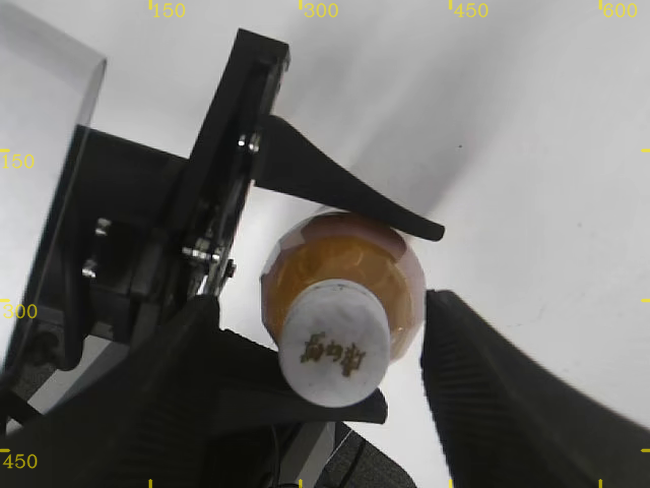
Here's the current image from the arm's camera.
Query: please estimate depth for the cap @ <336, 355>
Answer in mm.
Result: 124
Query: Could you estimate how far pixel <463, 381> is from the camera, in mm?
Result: 92
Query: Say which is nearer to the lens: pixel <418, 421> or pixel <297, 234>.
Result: pixel <297, 234>
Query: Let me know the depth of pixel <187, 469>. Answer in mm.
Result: 96
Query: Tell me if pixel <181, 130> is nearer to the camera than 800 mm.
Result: yes
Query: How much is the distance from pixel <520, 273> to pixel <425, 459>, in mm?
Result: 147
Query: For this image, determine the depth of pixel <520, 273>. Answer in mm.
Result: 330
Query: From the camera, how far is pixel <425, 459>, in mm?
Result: 354
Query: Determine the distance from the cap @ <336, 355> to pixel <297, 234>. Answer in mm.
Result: 65
